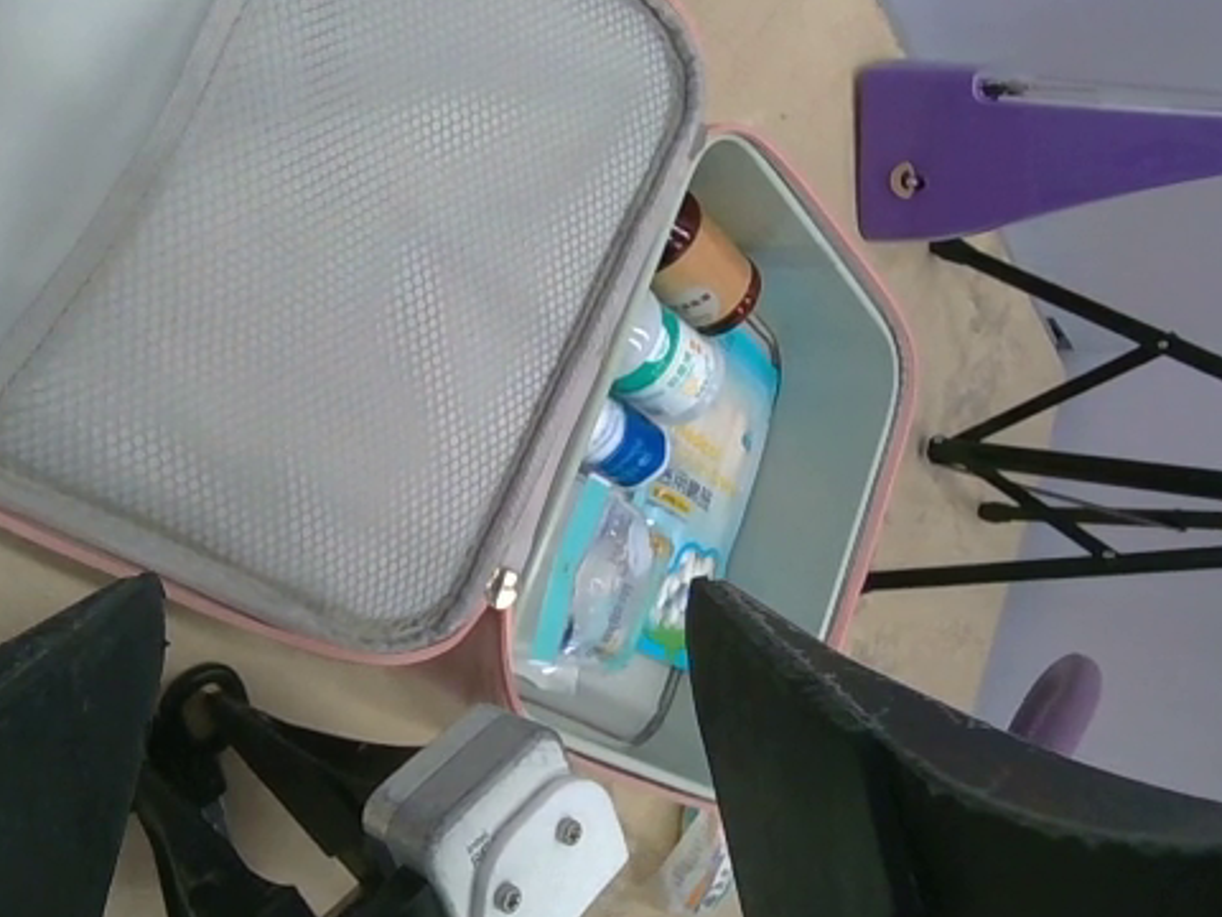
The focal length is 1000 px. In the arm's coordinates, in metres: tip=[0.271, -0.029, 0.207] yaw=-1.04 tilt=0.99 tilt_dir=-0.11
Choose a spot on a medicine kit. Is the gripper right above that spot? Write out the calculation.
Medicine kit: at (215, 217)
Spot straight below the gripper: (46, 466)
Error right in the image ~ 0.046 m
Error up in the image ~ 0.067 m
Image right, in the arm's axes = (cos(yaw), sin(yaw)) = (cos(-1.04), sin(-1.04)) = (0.506, -0.862)
Image up, in the arm's axes = (-sin(yaw), cos(yaw)) = (0.862, 0.506)
Move = error right * image right + error up * image up = 0.046 * (0.506, -0.862) + 0.067 * (0.862, 0.506) = (0.081, -0.006) m
Target = tip + move = (0.271, -0.029) + (0.081, -0.006) = (0.352, -0.035) m
Distance to move = sqrt(0.081**2 + (-0.006)**2) = 0.081 m
Lined up (within 0.02 m)? 0.081 >= 0.02, so no
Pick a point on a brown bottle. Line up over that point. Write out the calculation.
Brown bottle: at (706, 276)
Spot straight below the gripper: (46, 466)
Error right in the image ~ 0.287 m
Error up in the image ~ 0.058 m
Image right, in the arm's axes = (cos(yaw), sin(yaw)) = (cos(-1.04), sin(-1.04)) = (0.506, -0.862)
Image up, in the arm's axes = (-sin(yaw), cos(yaw)) = (0.862, 0.506)
Move = error right * image right + error up * image up = 0.287 * (0.506, -0.862) + 0.058 * (0.862, 0.506) = (0.195, -0.218) m
Target = tip + move = (0.271, -0.029) + (0.195, -0.218) = (0.466, -0.247) m
Distance to move = sqrt(0.195**2 + (-0.218)**2) = 0.292 m
Lined up before the move (within 0.02 m)? 0.292 >= 0.02, so no
